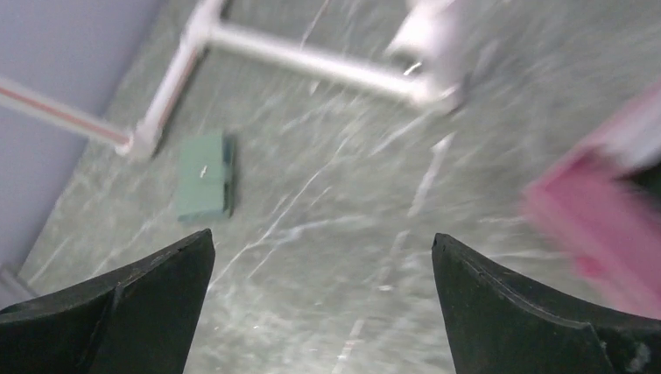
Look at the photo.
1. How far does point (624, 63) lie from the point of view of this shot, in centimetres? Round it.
38 cm.
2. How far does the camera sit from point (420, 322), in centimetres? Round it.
38 cm.
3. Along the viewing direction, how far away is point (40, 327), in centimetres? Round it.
6 cm.
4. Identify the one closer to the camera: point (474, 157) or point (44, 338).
Point (44, 338).
